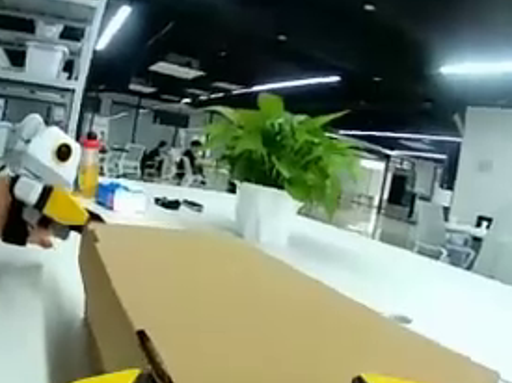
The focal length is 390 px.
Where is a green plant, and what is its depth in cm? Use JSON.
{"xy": [270, 147], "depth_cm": 83.5}
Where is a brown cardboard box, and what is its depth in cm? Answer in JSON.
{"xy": [254, 352], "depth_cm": 15.6}
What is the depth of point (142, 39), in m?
5.098
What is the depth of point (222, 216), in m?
1.193
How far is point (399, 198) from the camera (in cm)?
544.6
